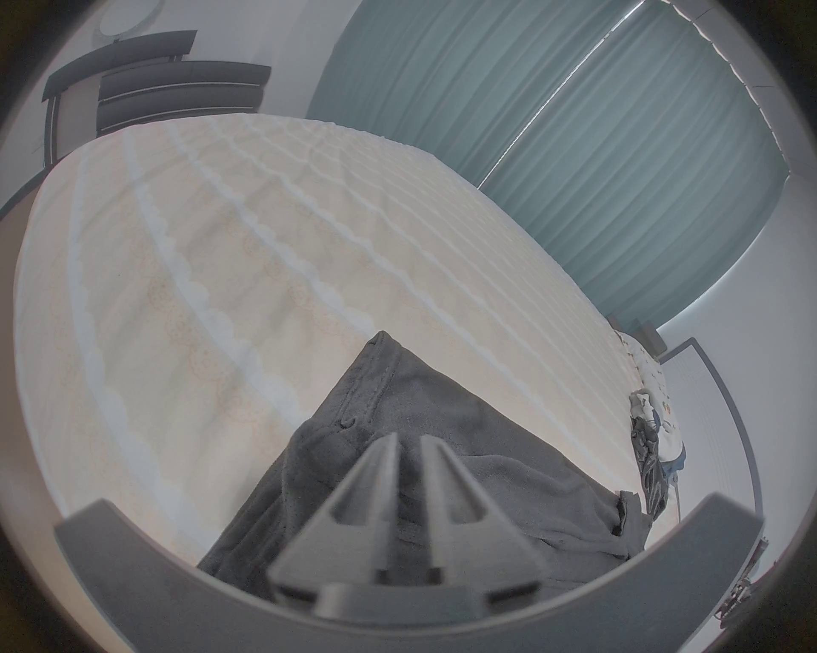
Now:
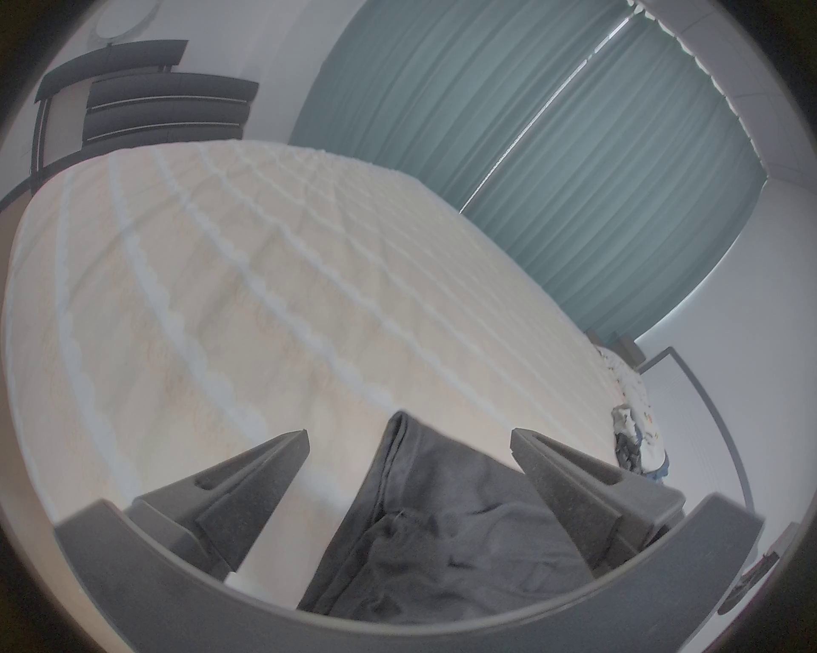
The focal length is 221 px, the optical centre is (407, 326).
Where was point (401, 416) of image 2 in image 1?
[379, 335]
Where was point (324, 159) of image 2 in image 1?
[333, 130]
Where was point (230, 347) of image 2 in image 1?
[214, 264]
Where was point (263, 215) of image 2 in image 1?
[265, 169]
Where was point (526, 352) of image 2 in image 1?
[538, 316]
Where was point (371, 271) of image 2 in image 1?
[368, 217]
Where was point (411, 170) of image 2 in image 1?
[426, 147]
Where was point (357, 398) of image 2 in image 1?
[334, 319]
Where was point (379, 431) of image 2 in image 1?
[354, 353]
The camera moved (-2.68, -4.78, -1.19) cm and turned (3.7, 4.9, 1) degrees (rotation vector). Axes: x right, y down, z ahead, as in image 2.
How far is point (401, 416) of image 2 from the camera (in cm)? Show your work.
Match in image 1: (379, 335)
Lens distortion: small
Corrected for the turn = (379, 335) rotated by (-3.7, -4.9, -1) degrees = (360, 350)
Shift in y = 350 - 416 = -66 px
Pixels from centre = 350 - 326 = 24 px
Depth = (focal length × move down - pixels from centre × move ahead) / shift = (221 × (-4.78) - 24 × (-1.19)) / (-66) = (-1056.38 - (-28.56)) / (-66) = -1027.82 / (-66) = 15.6 cm
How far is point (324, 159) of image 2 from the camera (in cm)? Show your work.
Match in image 1: (333, 130)
Lens distortion: too large to triangulate
Depth ≈ 48.3 cm
